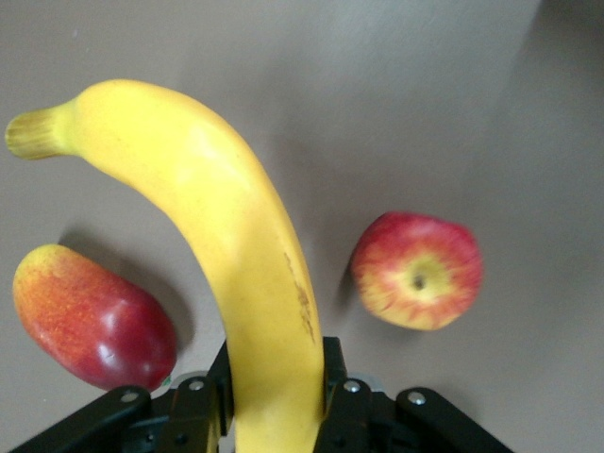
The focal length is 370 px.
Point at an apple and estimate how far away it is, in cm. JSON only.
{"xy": [416, 263], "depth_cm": 19.4}
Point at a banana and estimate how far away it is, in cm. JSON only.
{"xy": [145, 134], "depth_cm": 10.8}
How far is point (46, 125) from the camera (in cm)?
12.2
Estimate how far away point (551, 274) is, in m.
0.253
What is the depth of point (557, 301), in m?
0.256
